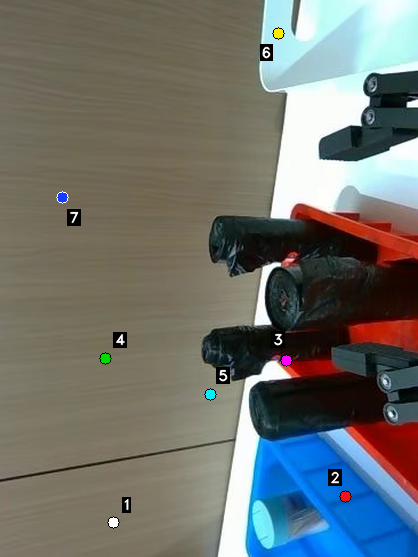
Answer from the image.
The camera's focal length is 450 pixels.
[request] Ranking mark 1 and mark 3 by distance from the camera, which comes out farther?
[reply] mark 1
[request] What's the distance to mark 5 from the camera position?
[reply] 72.7 cm
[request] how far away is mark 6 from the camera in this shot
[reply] 42.7 cm
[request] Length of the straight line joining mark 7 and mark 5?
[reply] 38.5 cm
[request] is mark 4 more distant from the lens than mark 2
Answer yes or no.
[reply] yes
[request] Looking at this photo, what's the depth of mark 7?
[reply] 54.0 cm
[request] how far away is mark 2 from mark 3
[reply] 14.4 cm
